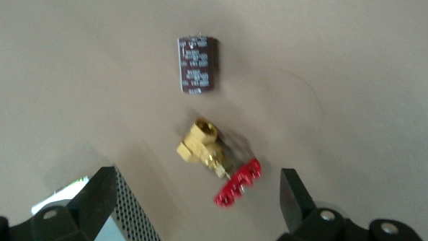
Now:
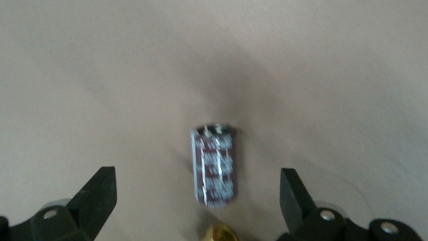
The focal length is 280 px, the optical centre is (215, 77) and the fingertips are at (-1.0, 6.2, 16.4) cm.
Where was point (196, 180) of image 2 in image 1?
[180, 73]
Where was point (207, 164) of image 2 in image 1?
[188, 59]
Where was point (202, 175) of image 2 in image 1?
[185, 69]
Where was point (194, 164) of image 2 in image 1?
[179, 63]
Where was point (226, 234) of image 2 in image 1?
[207, 126]
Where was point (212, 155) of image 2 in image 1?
[191, 52]
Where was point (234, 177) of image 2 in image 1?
[209, 69]
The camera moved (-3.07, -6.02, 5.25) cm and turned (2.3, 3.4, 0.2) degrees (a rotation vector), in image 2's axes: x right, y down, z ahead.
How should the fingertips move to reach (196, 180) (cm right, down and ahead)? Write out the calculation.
Match in image 1: (180, 73)
Lens distortion: small
Corrected for the turn = (180, 73) rotated by (-2.3, -3.4, -0.2) degrees = (163, 84)
Shift in y = 84 − 180 = -96 px
Pixels from centre = 84 − 77 = 7 px
Depth = (focal length × move down − pixels from centre × move ahead) ÷ shift = (280 × (-6.02) − 7 × 5.25) ÷ (-96) = (-1685.6 − 36.75) ÷ (-96) = -1722.35 ÷ (-96) = 17.9 cm
Right of the camera = (x − centre x) × depth ÷ focal length = (196 − 215) × 17.9 ÷ 280 = -1.2 cm
Down from the camera = (y − centre y) × depth ÷ focal length = (180 − 77) × 17.9 ÷ 280 = 6.6 cm
Offset = (right, down, depth) − fingertips = (-1.2, 6.6, 17.9) − (-1.0, 6.2, 16.4) = (-0.2, 0.4, 1.5) cm
Is that point where the fingertips would close? no
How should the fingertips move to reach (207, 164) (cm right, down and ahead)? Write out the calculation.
Match in image 1: (188, 59)
Lens distortion: small
Corrected for the turn = (188, 59) rotated by (-2.3, -3.4, -0.2) degrees = (171, 70)
Shift in y = 70 − 164 = -94 px
Pixels from centre = 70 − 77 = -7 px
Depth = (focal length × move down − pixels from centre × move ahead) ÷ shift = (280 × (-6.02) − (-7) × 5.25) ÷ (-94) = (-1685.6 − (-36.75)) ÷ (-94) = -1648.85 ÷ (-94) = 17.5 cm
Right of the camera = (x − centre x) × depth ÷ focal length = (207 − 215) × 17.5 ÷ 280 = -0.5 cm
Down from the camera = (y − centre y) × depth ÷ focal length = (164 − 77) × 17.5 ÷ 280 = 5.4 cm
Offset = (right, down, depth) − fingertips = (-0.5, 5.4, 17.5) − (-1.0, 6.2, 16.4) = (0.5, -0.8, 1.1) cm
Is that point where the fingertips would close? maybe
